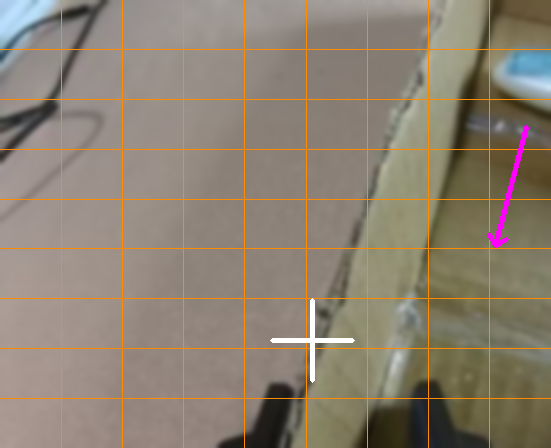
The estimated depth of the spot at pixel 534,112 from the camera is 16.5 centimetres.
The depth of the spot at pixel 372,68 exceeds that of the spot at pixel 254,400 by 6.5 centimetres.
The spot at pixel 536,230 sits 14.1 centimetres from the camera.
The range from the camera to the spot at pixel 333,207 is 17.0 centimetres.
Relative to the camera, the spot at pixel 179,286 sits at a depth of 16.8 centimetres.
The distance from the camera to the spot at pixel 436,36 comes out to 11.5 centimetres.
